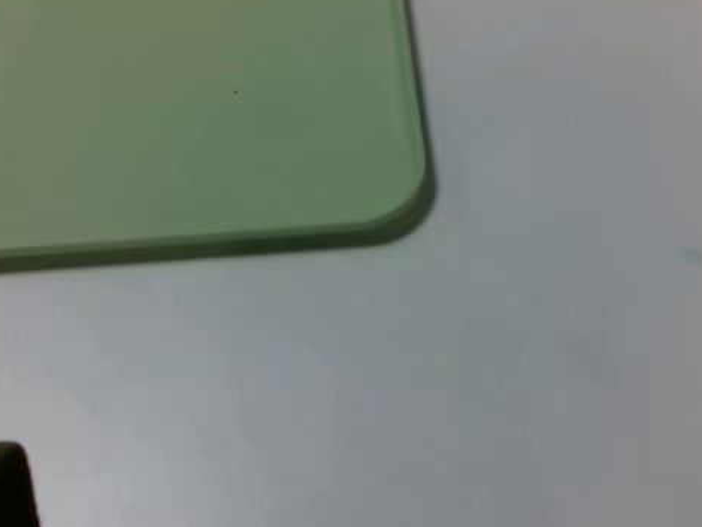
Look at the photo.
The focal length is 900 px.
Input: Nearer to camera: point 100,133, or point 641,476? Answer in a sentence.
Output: That's point 641,476.
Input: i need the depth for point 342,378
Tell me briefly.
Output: Roughly 368 mm.
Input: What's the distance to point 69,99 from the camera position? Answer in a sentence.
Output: Point 69,99 sits about 429 mm away.
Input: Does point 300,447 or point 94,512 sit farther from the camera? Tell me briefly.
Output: Point 300,447.
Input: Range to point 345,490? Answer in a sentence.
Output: I'd say 347 mm.
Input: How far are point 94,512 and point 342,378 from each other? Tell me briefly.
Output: approx 264 mm
